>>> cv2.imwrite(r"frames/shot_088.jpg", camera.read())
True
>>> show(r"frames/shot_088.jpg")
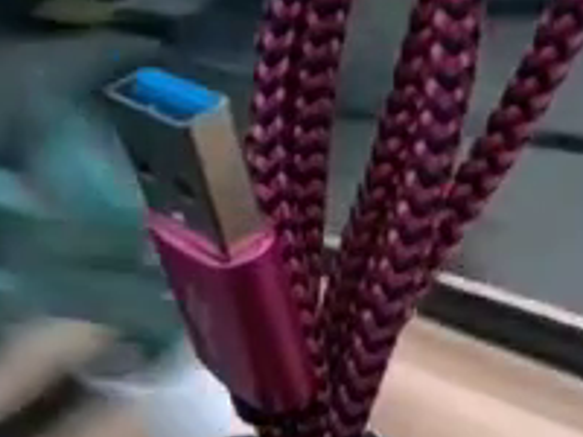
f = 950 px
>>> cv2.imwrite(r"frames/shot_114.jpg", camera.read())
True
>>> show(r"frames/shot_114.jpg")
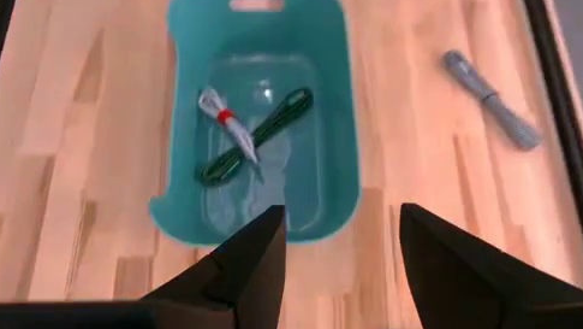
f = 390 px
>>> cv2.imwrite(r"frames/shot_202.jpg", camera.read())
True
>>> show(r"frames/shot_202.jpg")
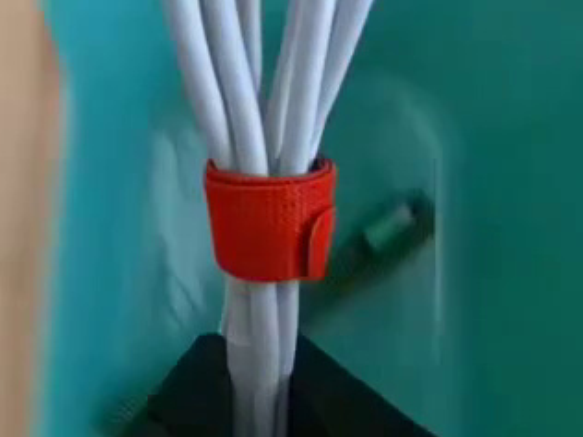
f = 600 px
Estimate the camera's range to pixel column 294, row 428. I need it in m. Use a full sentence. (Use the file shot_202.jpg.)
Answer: The picture puts pixel column 294, row 428 at a depth of 0.07 meters.
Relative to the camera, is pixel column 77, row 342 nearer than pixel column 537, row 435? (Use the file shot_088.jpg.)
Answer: No
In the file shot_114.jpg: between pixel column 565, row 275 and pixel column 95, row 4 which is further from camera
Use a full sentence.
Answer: Between pixel column 95, row 4 and pixel column 565, row 275, the one that lies farther from the camera is pixel column 95, row 4.
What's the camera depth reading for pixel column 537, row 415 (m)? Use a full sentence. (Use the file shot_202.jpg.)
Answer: The distance between the lens and pixel column 537, row 415 is 0.23 meters.
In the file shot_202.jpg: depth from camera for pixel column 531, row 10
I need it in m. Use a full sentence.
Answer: The z-distance from the camera to pixel column 531, row 10 is 0.22 meters.
